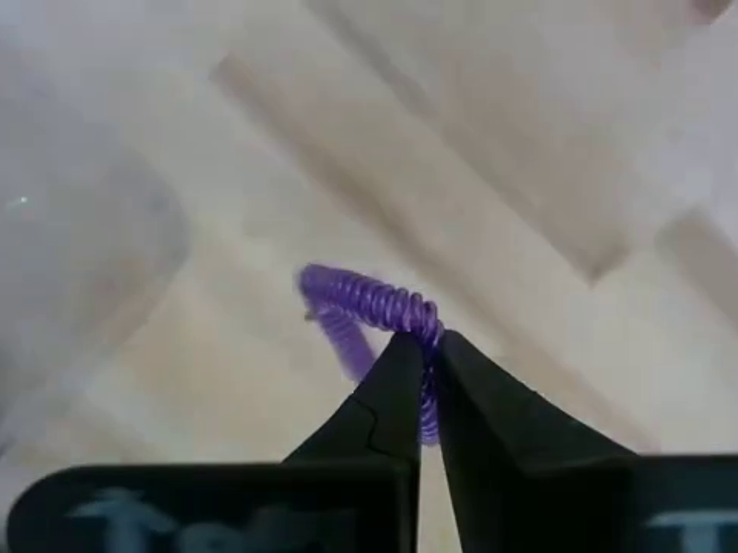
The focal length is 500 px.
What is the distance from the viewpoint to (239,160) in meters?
0.188

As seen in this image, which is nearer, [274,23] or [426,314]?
[426,314]

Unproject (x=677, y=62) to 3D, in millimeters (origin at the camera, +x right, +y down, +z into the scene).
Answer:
(95, -66, 149)

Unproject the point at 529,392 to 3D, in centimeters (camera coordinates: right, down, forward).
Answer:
(2.5, 1.8, 7.6)

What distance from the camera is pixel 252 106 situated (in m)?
0.180

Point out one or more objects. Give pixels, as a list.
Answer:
- purple spring keychain (366, 307)

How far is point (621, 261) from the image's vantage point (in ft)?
0.577

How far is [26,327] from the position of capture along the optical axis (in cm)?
24.0

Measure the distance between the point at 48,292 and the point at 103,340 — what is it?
3.2 cm

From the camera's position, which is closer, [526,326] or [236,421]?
[526,326]

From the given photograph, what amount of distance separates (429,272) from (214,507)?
0.161m

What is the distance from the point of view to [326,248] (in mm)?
196

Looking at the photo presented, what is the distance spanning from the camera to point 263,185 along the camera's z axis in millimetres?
190

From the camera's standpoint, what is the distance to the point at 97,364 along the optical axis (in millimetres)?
241

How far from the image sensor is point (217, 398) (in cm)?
23.6

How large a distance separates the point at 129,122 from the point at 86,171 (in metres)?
0.030

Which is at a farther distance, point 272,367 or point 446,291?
point 272,367

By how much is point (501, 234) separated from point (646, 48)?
0.073 m
